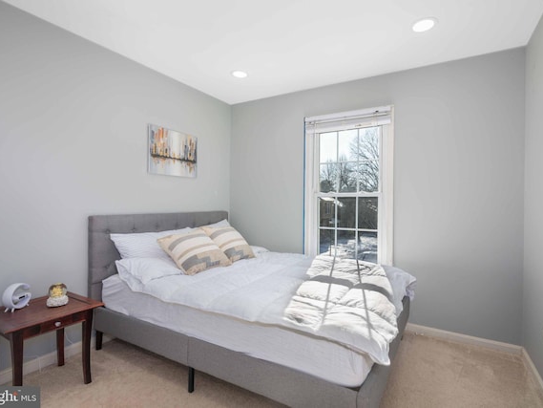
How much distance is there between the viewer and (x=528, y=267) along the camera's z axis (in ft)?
7.75

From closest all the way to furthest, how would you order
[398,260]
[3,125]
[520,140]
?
1. [3,125]
2. [520,140]
3. [398,260]

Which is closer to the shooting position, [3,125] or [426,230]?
[3,125]

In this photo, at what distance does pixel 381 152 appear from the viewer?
3.09 m

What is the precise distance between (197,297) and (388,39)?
243 cm

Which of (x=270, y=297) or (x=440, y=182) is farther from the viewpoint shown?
(x=440, y=182)

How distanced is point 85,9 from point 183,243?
184cm

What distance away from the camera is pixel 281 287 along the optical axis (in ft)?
6.96

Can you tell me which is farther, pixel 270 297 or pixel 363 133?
pixel 363 133

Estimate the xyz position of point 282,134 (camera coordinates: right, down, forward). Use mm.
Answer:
(144, -852, 3689)

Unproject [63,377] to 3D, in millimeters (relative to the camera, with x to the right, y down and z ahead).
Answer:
(-1464, 1224, 2173)

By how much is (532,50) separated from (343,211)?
207 centimetres

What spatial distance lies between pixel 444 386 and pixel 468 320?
890 millimetres

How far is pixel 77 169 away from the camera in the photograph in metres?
2.48

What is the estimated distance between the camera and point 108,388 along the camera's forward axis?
2.05m

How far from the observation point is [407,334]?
9.38 feet

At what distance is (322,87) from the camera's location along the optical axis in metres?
3.41

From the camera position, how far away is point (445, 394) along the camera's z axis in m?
1.97

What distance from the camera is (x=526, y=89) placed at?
243 cm

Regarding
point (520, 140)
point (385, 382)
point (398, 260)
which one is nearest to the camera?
point (385, 382)

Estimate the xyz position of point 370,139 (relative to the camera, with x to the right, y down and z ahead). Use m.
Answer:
(1.05, -0.69, 3.17)

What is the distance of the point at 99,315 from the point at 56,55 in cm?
206

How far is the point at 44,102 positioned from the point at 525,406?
152 inches
